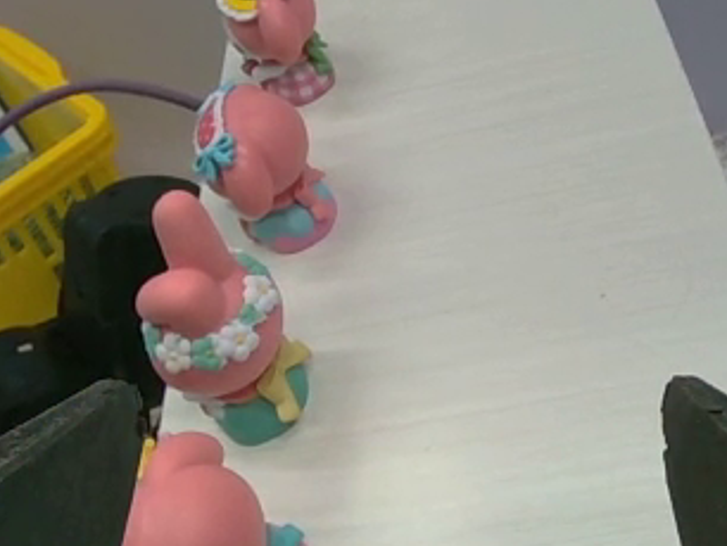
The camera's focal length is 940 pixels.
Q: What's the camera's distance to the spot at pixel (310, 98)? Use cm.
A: 40.9 cm.
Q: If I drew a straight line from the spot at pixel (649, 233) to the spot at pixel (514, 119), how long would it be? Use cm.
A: 8.3 cm.
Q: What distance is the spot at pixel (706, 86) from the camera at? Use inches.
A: 31.7 in.
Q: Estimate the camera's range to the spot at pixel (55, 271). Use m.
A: 0.693 m.
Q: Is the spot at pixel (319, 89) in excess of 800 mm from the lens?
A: No.
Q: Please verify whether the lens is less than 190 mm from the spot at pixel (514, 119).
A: No.
